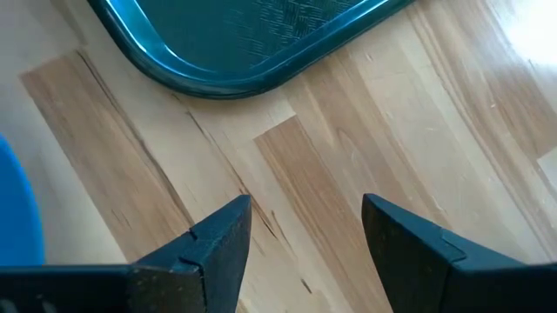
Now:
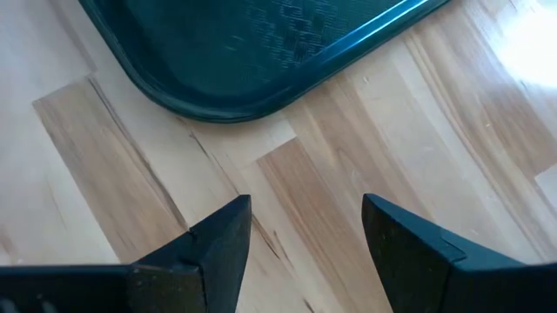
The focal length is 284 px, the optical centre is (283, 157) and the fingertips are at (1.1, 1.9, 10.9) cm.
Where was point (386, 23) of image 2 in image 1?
out of view
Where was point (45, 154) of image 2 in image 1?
[36, 129]
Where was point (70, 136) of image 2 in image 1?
[61, 111]
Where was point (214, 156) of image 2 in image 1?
[211, 135]
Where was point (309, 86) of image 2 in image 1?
[309, 62]
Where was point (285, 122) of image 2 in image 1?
[283, 99]
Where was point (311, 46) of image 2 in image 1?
[312, 21]
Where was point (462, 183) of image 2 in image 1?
[464, 164]
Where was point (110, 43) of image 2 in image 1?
[101, 14]
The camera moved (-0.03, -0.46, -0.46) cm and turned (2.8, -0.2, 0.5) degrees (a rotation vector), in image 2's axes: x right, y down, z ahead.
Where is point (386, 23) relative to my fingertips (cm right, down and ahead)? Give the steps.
Match in image 1: out of view, so can't triangulate
Depth ≈ 18.1 cm
Right of the camera = (x − centre x) × depth / focal length = (386 − 283) × 18.1 / 284 = 6.6 cm
Down from the camera = (y − centre y) × depth / focal length = (23 − 157) × 18.1 / 284 = -8.5 cm
Offset = (right, down, depth) − fingertips = (6.6, -8.5, 18.1) − (1.1, 1.9, 10.9) = (5.5, -10.4, 7.2) cm
Would the fingertips close on that exact spot? no
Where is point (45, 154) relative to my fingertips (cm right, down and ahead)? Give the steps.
Match in image 1: (36, 129)
Lens distortion: small
Without the rotation = (36, 129) rotated by (-2.8, 0.2, -0.5) degrees = (38, 145)
Disparity in y = 145 − 154 = -9 px, too small to triangulate
Depth ≈ 16.7 cm
Right of the camera ≈ -14.2 cm
Down from the camera ≈ -0.2 cm
Offset = (right, down, depth) − fingertips = (-14.2, -0.2, 16.7) − (1.1, 1.9, 10.9) = (-15.3, -2.1, 5.8) cm
Would the fingertips close on that exact spot? no
